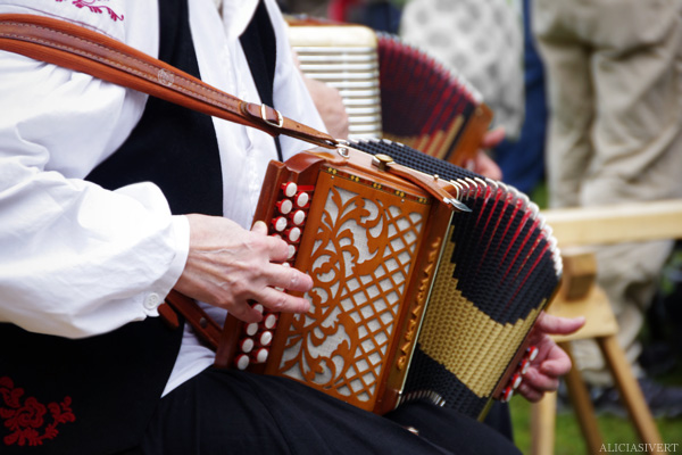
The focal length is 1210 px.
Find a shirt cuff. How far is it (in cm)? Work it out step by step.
Position in the image: (174, 267)
Edge pixels: (151, 315), (188, 220)
Span in the image = sqrt((188 - 151)**2 + (315 - 220)**2) = 102 px
Actual span ~ 10.5 cm
Distance from the camera = focal length * actual span / span in the image = 1210 * 10.5 / 102 = 124.6 cm
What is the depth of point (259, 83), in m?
1.509
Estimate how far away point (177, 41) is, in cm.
138.4
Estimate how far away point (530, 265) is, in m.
1.560
